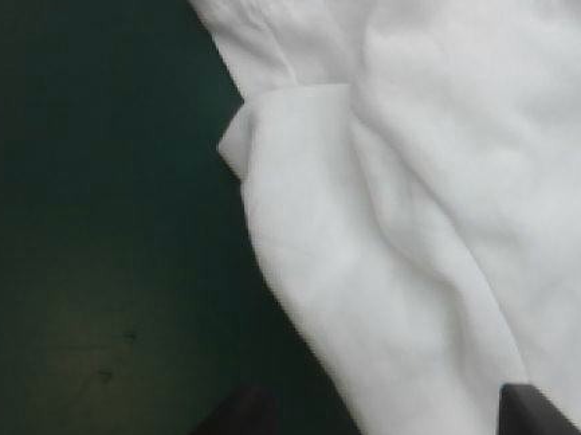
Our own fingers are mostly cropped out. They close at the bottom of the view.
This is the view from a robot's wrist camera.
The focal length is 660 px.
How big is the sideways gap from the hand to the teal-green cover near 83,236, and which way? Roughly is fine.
left: 10 centimeters
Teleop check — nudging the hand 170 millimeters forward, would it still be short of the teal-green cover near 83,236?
no
